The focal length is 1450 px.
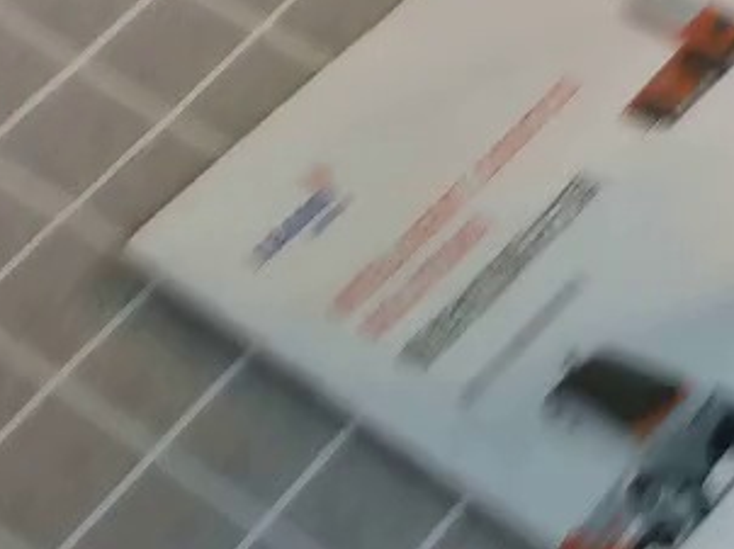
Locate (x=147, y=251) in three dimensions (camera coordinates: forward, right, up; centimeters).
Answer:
(46.7, -7.0, 0.7)

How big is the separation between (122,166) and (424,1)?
119mm

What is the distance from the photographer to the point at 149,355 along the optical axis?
450 millimetres

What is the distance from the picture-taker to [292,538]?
0.412 m

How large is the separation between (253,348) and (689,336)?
5.14 inches

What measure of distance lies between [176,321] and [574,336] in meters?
0.124

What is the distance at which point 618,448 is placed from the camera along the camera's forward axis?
408mm

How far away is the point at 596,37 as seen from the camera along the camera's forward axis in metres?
0.488

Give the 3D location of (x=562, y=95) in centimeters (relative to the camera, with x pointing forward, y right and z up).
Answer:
(47.7, 6.4, 5.8)

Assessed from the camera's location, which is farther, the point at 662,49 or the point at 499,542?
the point at 662,49

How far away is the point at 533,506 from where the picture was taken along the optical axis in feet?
1.322

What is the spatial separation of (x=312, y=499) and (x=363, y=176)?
11.1 cm

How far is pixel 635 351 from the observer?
42.4 cm

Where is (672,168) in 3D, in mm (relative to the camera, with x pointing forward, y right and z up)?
(456, 96, 33)

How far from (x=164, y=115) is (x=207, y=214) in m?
0.048

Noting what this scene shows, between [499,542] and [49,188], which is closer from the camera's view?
[499,542]

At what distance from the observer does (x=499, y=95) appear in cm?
48.1

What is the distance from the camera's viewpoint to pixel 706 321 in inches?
16.77

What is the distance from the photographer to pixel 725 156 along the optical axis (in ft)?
1.495

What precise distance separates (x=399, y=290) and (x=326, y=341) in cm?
2.8
